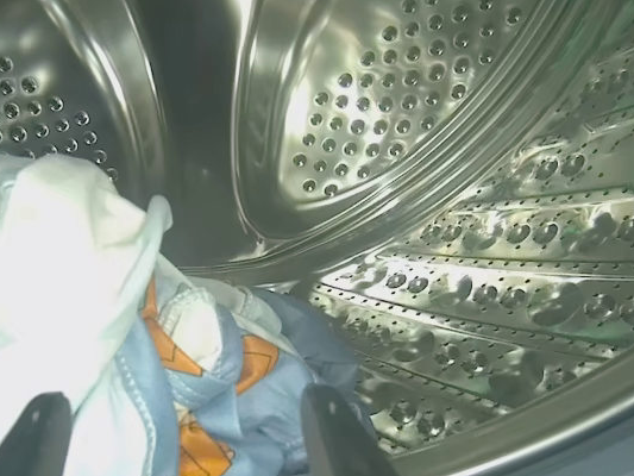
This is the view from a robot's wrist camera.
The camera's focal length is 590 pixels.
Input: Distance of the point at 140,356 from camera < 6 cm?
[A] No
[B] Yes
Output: A
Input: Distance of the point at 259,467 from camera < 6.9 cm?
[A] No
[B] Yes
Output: A
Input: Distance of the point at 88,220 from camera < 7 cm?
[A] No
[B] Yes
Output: A
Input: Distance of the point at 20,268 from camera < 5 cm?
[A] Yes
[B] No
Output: B
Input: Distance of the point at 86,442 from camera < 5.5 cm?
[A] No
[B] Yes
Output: A
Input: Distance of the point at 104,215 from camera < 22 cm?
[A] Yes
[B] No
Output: A
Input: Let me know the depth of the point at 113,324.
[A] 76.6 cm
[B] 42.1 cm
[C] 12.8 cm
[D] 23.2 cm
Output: C
